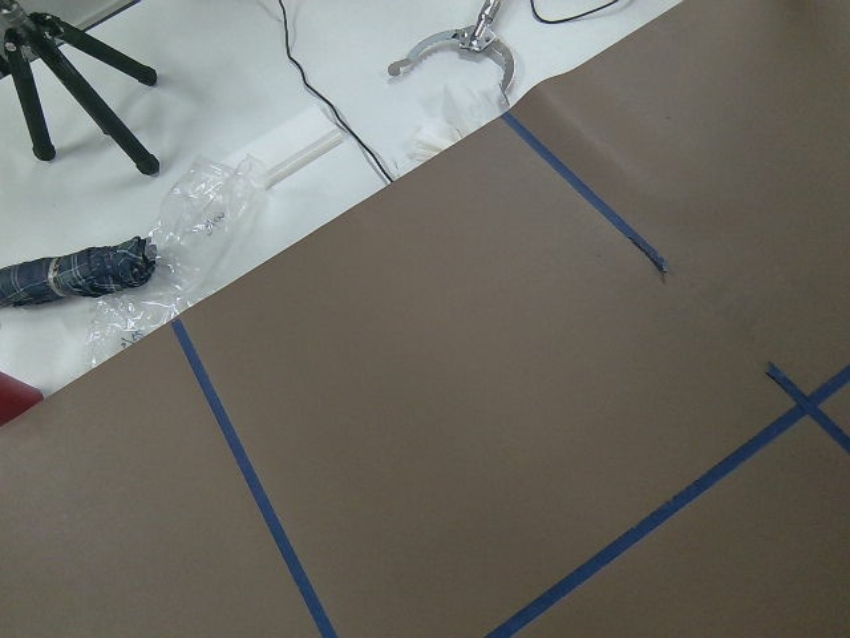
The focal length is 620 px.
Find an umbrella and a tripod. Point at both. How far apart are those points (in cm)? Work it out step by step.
Umbrella: at (110, 269), depth ≈ 72.8 cm
Tripod: at (36, 32), depth ≈ 75.1 cm
Difference across the image ≈ 31.1 cm
Depth difference = 75.1 − 72.8 = 2.3 cm
Total distance = √(difference across the image² + depth difference²) = √(31.1² + 2.3²) = 31.2 cm
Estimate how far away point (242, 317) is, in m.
0.60
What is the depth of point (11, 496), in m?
0.56
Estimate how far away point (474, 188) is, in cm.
62.4
